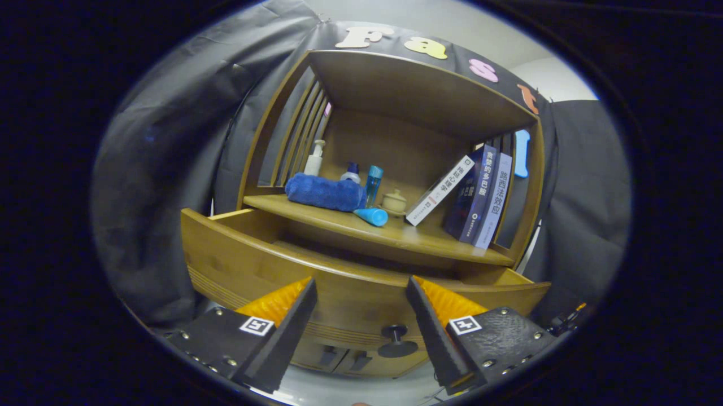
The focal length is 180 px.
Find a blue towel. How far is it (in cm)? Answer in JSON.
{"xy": [312, 190], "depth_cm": 34.5}
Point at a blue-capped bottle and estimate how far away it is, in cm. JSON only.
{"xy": [375, 171], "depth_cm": 50.4}
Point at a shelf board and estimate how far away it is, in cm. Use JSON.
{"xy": [448, 248], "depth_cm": 29.0}
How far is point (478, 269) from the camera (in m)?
0.37
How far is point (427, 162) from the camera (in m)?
0.58
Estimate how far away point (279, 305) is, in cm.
9.1
